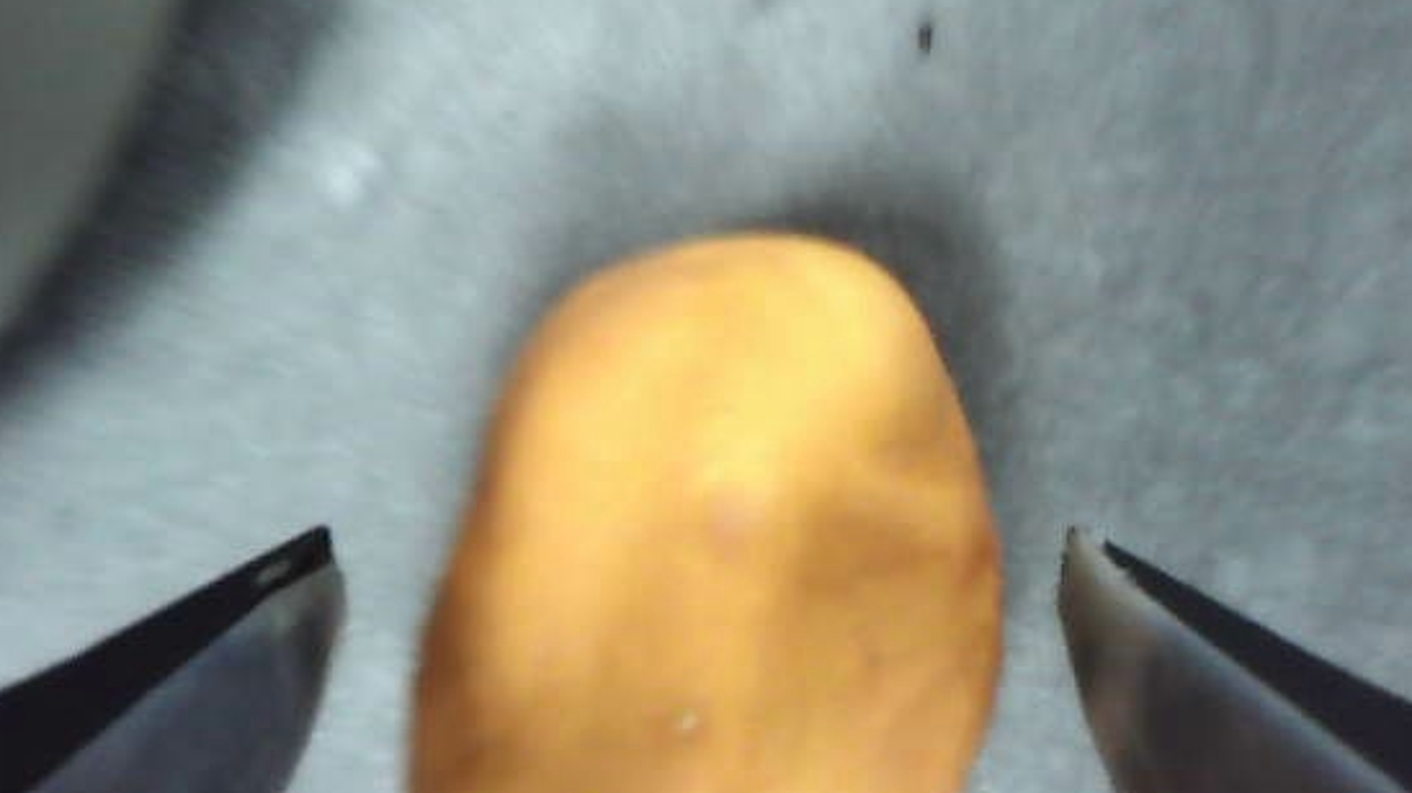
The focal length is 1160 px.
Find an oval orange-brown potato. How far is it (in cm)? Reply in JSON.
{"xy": [715, 626], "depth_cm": 10.5}
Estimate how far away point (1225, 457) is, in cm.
15.9
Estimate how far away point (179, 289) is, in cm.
17.5
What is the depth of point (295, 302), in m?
0.173
